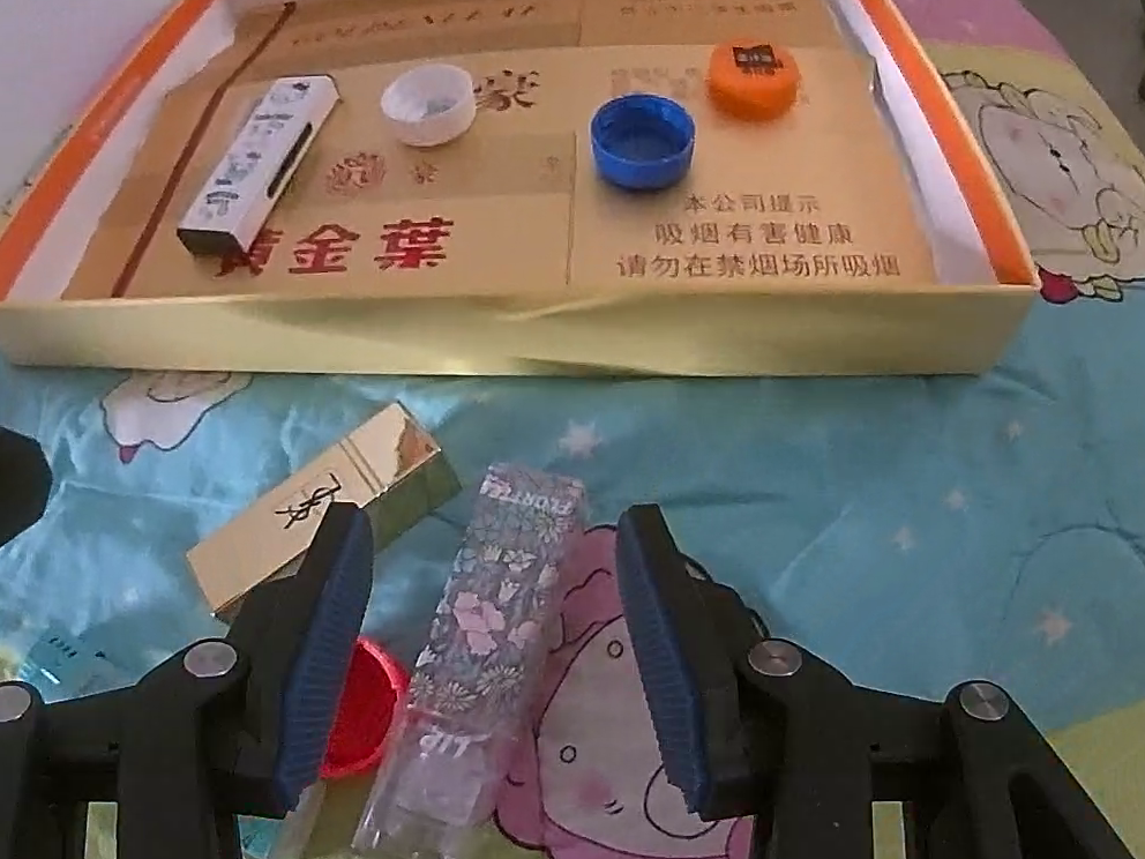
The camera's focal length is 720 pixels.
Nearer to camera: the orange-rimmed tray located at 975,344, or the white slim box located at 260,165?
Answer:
The orange-rimmed tray, I think.
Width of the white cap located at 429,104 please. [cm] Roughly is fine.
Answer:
3 centimetres
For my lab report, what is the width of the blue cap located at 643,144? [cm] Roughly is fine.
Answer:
Probably around 3 centimetres.
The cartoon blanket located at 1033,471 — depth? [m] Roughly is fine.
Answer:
Looks like 0.13 metres.
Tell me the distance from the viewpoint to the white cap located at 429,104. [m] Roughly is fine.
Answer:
The depth is 0.23 metres.
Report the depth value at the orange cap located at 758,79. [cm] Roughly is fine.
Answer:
The camera is 21 centimetres from the orange cap located at 758,79.
